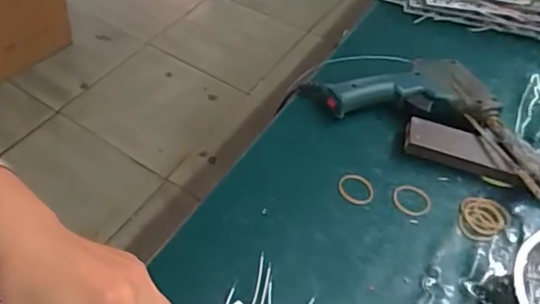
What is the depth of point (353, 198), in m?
0.447
